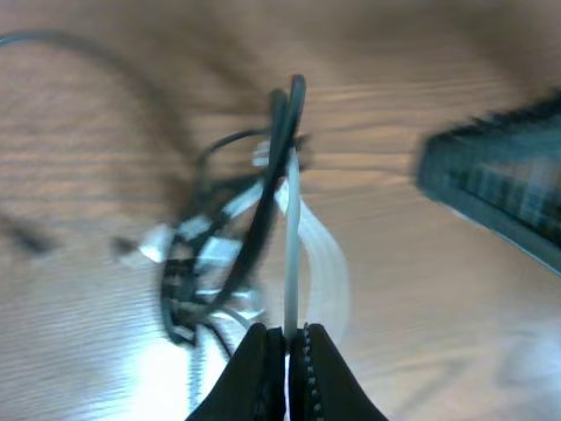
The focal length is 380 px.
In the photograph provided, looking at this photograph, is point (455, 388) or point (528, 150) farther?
point (455, 388)

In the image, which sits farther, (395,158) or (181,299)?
(395,158)

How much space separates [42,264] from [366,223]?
0.251 meters

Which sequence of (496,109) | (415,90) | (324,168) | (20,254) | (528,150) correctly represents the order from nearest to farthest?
(528,150) → (20,254) → (324,168) → (415,90) → (496,109)

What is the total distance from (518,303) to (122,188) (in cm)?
38.9

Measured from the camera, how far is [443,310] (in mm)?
356

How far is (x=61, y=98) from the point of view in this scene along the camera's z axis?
0.266 meters

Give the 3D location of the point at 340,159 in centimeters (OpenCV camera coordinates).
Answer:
(5.1, -4.3, 32.5)

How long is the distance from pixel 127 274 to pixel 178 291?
0.039m

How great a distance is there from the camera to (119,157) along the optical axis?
0.909 ft

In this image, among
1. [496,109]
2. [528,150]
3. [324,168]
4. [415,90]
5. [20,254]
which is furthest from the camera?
[496,109]

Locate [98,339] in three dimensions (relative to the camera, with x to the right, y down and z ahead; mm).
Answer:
(-131, 93, 275)

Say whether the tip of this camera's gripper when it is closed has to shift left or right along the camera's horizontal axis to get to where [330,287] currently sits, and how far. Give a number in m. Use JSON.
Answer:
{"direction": "right", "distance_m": 0.041}

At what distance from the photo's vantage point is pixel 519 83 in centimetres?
37.8

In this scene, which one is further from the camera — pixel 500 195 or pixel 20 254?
pixel 20 254

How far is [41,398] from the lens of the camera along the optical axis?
0.871 feet

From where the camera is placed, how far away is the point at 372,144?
1.092 feet

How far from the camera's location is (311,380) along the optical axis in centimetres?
6.8

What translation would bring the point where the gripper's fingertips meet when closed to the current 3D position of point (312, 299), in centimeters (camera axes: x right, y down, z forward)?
(2.6, 4.2, 22.5)

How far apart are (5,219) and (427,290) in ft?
1.124

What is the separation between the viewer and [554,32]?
1.280 ft

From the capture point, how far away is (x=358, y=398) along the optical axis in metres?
0.060

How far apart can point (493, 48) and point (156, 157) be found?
1.106ft

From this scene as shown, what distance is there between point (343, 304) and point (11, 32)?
318 mm

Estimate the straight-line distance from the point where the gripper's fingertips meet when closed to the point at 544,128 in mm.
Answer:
111

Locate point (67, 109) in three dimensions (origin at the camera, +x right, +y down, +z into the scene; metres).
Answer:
(-0.150, -0.071, 0.267)

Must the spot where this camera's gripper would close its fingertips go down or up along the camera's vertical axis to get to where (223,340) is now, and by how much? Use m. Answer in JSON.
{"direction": "down", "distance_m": 0.069}
